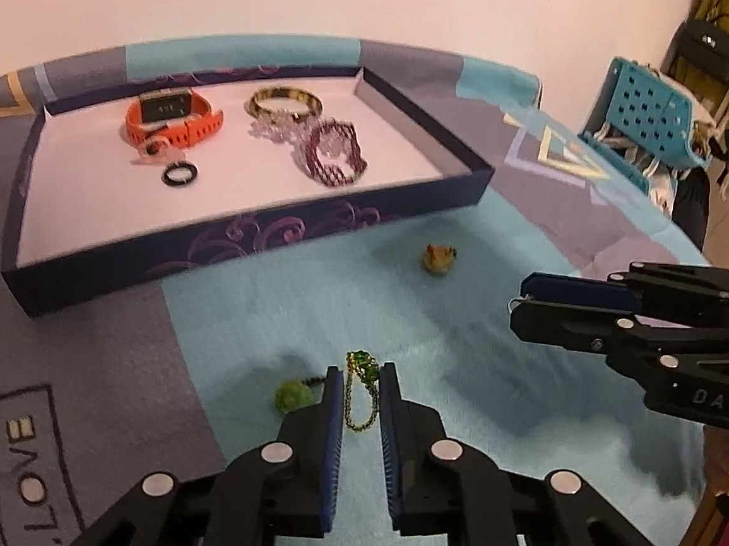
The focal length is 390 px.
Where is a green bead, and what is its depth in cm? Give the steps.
Location: (294, 394)
Endpoints: (274, 402), (310, 388)
Size in pixels = sqrt((310 - 274)^2 + (402 - 388)^2) = 39 px
Physical size: about 1.5 cm
Depth = focal length * physical size / size in pixels = 390 * 1.5 / 39 = 15.0 cm
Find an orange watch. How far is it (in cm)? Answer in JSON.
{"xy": [154, 110], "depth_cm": 24.6}
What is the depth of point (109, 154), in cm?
21.9
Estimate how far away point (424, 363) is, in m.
0.17
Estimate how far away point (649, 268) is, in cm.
16.4
